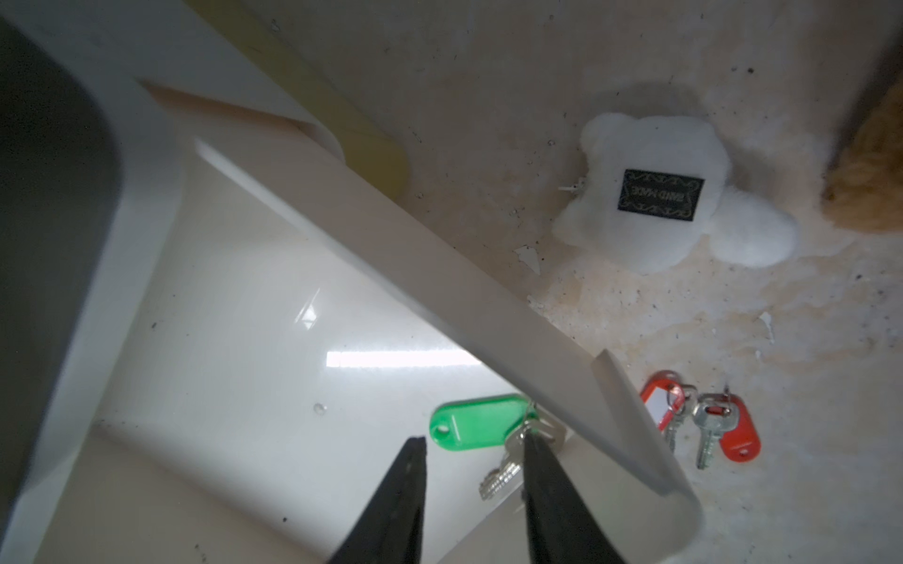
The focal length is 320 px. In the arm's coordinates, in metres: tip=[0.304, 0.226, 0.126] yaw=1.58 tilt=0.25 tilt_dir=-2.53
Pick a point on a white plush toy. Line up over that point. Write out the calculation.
White plush toy: pixel (653, 198)
Going straight down, the gripper lands at: (493, 310)
Gap right in the picture ≈ 0.072 m
Gap up in the picture ≈ 0.068 m
Picture right, in the arm's axes = (cos(yaw), sin(yaw)) = (cos(1.58), sin(1.58)) = (-0.009, 1.000)
Picture up, in the arm's axes = (-sin(yaw), cos(yaw)) = (-1.000, -0.009)
Move = gap right · picture right + gap up · picture up = 0.072 · (-0.009, 1.000) + 0.068 · (-1.000, -0.009) = (-0.069, 0.071) m
Target = tip + move = (0.304, 0.226) + (-0.069, 0.071) = (0.235, 0.297) m
Distance to move = √((-0.069)² + 0.071²) = 0.099 m
Lined up before the move (within 0.02 m)? 0.099 ≥ 0.02, so no
